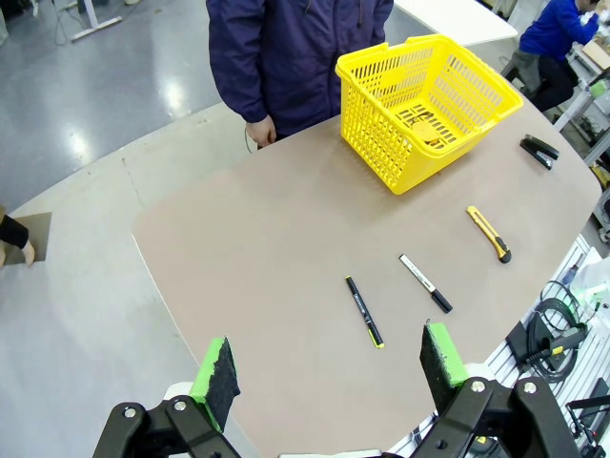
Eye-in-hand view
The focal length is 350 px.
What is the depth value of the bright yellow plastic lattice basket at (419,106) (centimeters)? 80.1 centimeters
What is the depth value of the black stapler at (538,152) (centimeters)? 80.6 centimeters
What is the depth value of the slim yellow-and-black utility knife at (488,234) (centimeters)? 65.7 centimeters
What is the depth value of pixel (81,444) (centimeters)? 105.4 centimeters
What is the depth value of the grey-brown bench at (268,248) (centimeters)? 60.1 centimeters
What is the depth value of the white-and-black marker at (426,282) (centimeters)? 59.6 centimeters
